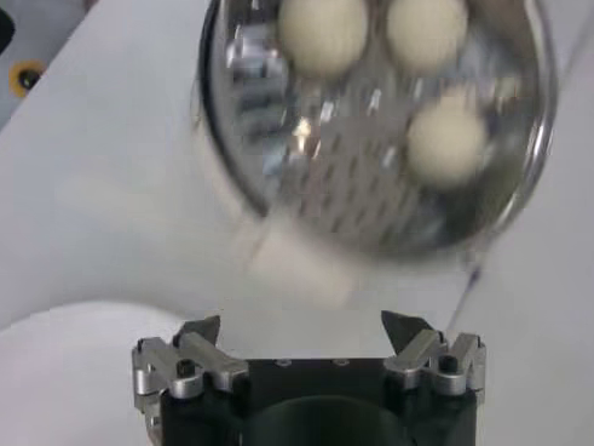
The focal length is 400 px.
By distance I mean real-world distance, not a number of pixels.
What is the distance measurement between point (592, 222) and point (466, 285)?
0.173 meters

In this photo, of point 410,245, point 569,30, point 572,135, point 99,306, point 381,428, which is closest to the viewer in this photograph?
point 381,428

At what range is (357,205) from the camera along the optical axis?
356 millimetres

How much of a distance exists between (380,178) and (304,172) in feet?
0.250

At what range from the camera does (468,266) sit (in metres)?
0.587

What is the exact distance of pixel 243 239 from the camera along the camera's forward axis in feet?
1.069

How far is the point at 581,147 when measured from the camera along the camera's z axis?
0.589 meters

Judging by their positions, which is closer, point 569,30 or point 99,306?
point 99,306

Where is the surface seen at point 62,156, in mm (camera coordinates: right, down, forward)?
(-238, -67, 396)

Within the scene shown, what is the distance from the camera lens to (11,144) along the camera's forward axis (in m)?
0.380

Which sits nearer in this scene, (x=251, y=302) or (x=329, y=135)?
(x=329, y=135)

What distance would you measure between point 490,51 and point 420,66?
0.248 ft

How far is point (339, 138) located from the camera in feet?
1.144

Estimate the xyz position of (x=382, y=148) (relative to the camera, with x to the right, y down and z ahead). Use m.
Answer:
(0.078, -0.067, 0.366)

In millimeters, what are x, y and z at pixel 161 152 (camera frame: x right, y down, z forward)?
(-148, -77, 432)

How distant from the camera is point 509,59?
0.374 metres

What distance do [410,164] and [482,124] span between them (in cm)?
7.1

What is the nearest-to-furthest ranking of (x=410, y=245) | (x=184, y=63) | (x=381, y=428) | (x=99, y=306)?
(x=381, y=428), (x=410, y=245), (x=99, y=306), (x=184, y=63)

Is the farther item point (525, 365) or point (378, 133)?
point (525, 365)

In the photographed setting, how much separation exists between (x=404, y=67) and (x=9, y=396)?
484mm

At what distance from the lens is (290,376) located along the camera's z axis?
0.512 ft

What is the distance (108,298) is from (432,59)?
1.281ft

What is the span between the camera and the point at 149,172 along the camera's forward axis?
0.427m
